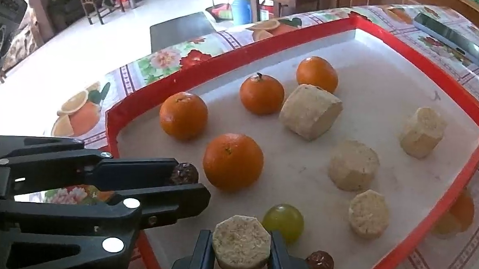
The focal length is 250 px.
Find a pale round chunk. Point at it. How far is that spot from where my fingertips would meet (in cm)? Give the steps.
Where the fingertips would meet: pixel (239, 242), depth ~ 12.9 cm
Pale round chunk: pixel (240, 240), depth ~ 10.2 cm
Forward = object depth - fingertip depth = 10.2 - 12.9 = -2.7 cm
Right of the fingertips ~ 0.0 cm
Down from the fingertips ~ -0.8 cm
Total distance = sqrt(forward**2 + right**2 + down**2) = sqrt((-2.7)**2 + 0.0**2 + (-0.8)**2) = 2.8 cm
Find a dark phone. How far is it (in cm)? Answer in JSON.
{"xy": [423, 21], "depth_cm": 27.6}
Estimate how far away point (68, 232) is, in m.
0.08
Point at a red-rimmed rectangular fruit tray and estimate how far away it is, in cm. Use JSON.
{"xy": [387, 80], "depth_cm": 20.9}
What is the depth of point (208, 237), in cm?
10.8
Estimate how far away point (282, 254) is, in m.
0.09
